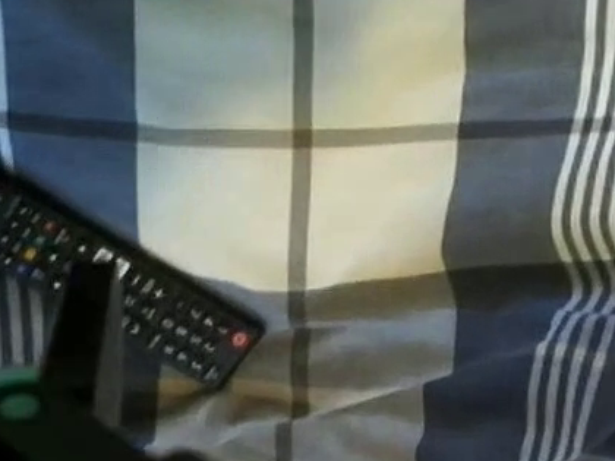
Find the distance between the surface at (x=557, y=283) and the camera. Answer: The depth is 56.6 centimeters.
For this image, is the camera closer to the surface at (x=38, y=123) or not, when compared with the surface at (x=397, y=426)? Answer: Yes.
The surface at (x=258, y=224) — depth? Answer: 52.4 centimeters.
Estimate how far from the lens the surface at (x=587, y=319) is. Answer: I'd estimate 58.5 centimeters.
